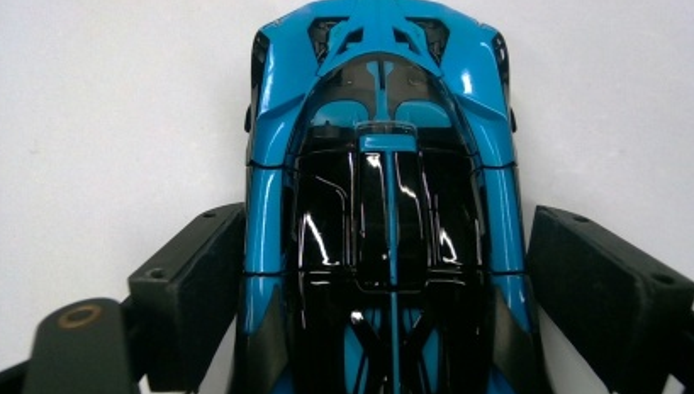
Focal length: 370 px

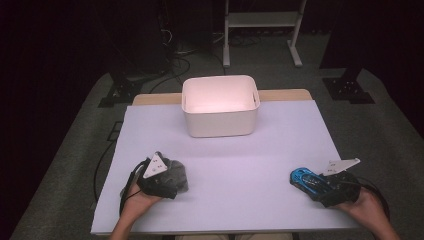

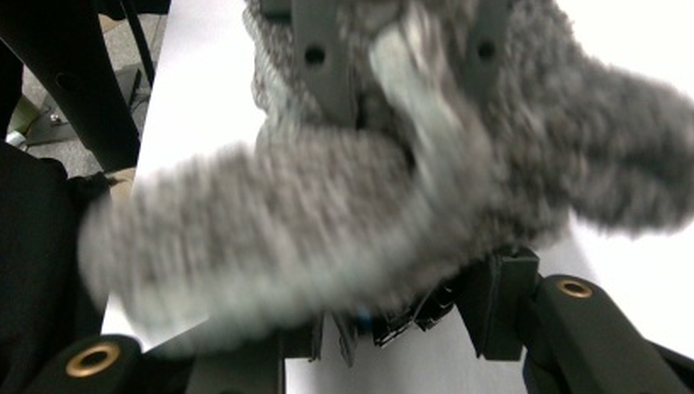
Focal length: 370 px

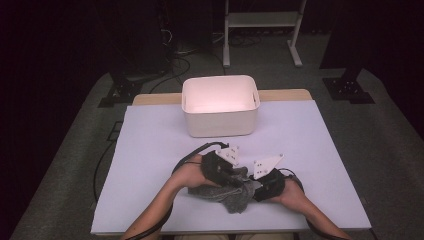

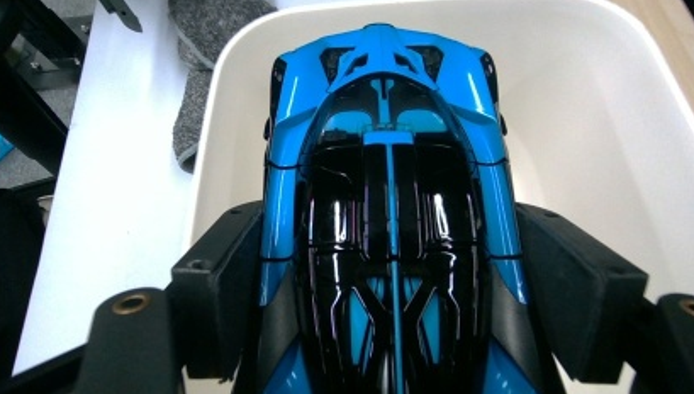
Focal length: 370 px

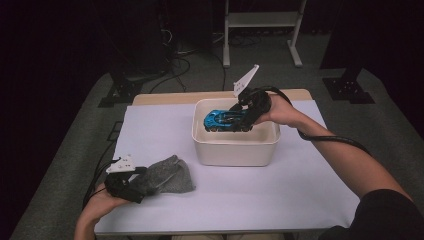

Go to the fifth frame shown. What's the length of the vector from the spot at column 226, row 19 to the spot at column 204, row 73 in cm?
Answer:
6.7 centimeters
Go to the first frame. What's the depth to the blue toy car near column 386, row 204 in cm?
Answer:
7.5 centimeters
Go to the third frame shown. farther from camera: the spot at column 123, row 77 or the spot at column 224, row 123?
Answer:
the spot at column 123, row 77
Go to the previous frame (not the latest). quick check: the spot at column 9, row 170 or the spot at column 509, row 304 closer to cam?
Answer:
the spot at column 509, row 304
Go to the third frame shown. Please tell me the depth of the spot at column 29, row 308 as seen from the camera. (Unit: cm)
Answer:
18.9 centimeters
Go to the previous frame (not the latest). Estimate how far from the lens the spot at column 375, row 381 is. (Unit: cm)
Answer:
7.2 centimeters
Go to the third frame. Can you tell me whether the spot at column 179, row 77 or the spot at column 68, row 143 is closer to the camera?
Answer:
the spot at column 179, row 77
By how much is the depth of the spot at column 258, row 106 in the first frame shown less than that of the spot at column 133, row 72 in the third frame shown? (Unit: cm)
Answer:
124.4 centimeters
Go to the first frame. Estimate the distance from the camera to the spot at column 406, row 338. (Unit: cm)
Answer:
7.2 centimeters
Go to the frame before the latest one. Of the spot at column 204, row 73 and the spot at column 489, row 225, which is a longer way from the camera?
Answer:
the spot at column 204, row 73
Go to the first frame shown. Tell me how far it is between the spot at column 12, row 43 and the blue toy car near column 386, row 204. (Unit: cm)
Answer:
15.7 centimeters
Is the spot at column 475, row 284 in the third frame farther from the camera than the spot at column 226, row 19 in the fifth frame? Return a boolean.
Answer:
false
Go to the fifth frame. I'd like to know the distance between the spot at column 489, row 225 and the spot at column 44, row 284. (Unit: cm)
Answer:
32.3 centimeters
